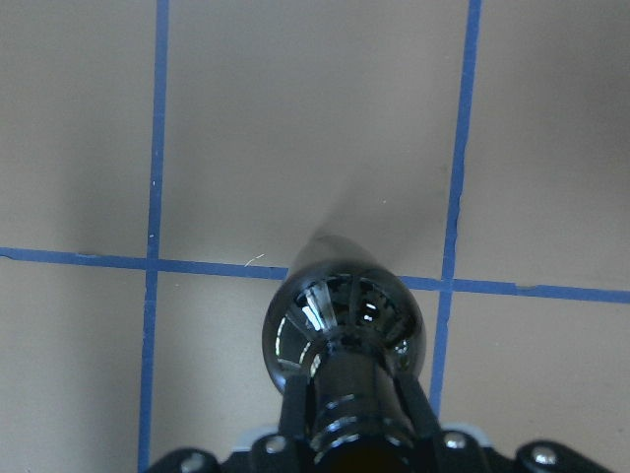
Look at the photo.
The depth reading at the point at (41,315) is 38.5 centimeters.
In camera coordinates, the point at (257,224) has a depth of 37.0 centimeters.
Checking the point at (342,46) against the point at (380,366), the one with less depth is the point at (380,366).
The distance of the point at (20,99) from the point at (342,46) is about 26.6 centimeters.
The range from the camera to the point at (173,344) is 38.2 centimeters.
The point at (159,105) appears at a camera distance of 36.6 centimeters.
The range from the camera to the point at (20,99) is 37.1 centimeters.
